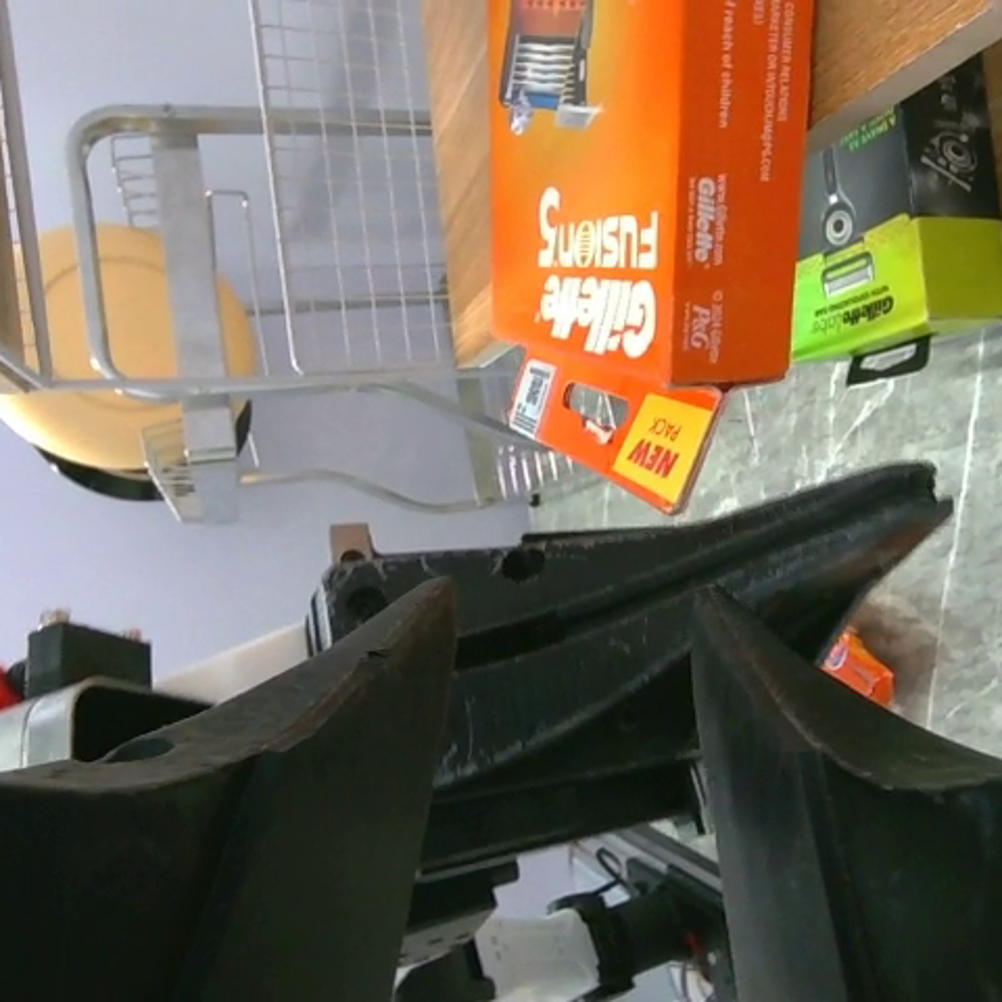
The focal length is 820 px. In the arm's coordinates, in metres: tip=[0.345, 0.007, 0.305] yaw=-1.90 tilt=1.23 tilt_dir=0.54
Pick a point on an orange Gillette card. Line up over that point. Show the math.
Orange Gillette card: pixel (646, 115)
Where the gripper would land: (669, 583)
Offset right in the picture: about 0.000 m
Offset up in the picture: about 0.083 m
Picture right, in the arm's axes = (cos(yaw), sin(yaw)) = (cos(-1.90), sin(-1.90)) = (-0.323, -0.946)
Picture up, in the arm's axes = (-sin(yaw), cos(yaw)) = (0.946, -0.323)
Move = offset right * picture right + offset up * picture up = 0.000 * (-0.323, -0.946) + 0.083 * (0.946, -0.323) = (0.079, -0.027) m
Goal = tip + move = (0.345, 0.007) + (0.079, -0.027) = (0.424, -0.020) m
Length of the move = sqrt(0.079^2 + (-0.027)^2) = 0.083 m
Lined up before moving (within 0.02 m)? 0.083 >= 0.02, so no
